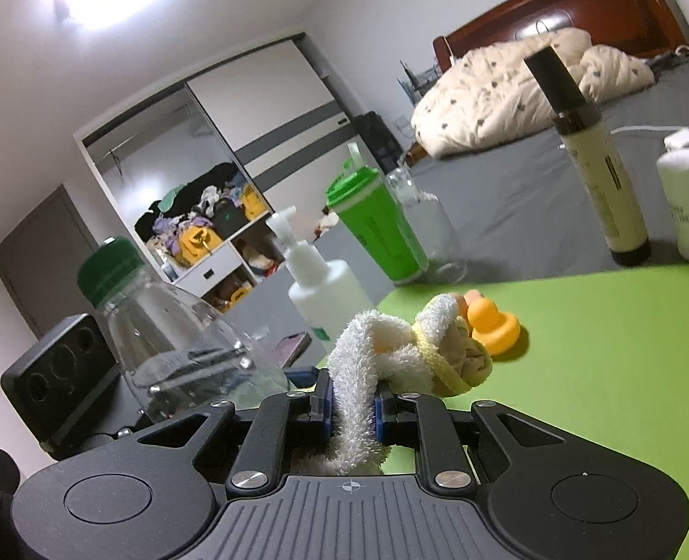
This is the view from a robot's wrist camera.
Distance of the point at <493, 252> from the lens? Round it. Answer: 44 cm.
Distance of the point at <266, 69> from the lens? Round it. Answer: 242 cm.
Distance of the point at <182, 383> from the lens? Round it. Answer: 14 cm.
